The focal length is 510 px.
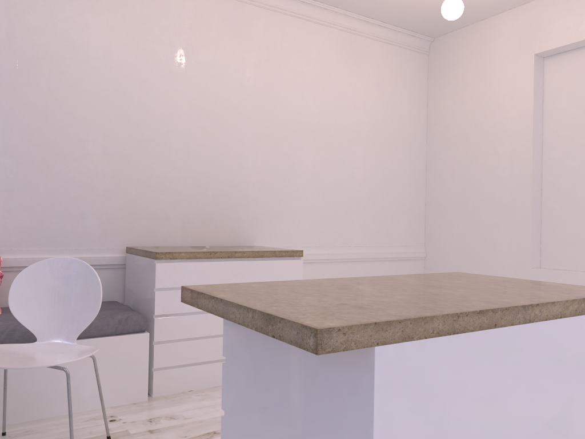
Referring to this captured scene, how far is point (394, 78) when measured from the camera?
4.93 metres

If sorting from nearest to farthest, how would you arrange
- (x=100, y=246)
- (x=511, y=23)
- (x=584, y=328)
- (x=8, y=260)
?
(x=584, y=328)
(x=8, y=260)
(x=100, y=246)
(x=511, y=23)

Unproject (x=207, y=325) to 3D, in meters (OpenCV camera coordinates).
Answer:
(-0.53, 0.65, 3.13)

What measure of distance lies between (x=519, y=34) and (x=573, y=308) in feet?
12.2

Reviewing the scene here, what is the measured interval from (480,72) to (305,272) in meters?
2.43

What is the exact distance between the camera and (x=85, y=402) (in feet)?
8.86

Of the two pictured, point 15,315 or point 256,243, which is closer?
point 15,315

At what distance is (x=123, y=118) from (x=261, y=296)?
106 inches

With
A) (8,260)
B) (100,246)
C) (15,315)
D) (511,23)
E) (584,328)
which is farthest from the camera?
(511,23)

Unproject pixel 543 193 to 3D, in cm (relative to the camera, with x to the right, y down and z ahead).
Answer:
(211, -22, 426)

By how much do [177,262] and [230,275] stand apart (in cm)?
36

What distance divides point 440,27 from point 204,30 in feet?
7.65

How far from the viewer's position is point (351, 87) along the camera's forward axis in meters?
4.64

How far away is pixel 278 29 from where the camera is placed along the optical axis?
421 centimetres

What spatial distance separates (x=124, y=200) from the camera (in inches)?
139

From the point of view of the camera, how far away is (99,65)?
344cm

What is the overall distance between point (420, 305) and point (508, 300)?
27cm

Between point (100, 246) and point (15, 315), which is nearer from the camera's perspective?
point (15, 315)

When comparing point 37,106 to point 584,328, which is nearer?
point 584,328

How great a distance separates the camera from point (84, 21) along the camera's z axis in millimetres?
3389

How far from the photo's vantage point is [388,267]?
4.89m

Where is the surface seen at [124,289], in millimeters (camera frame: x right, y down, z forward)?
(-1171, 489, 3539)

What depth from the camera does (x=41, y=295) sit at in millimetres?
2393
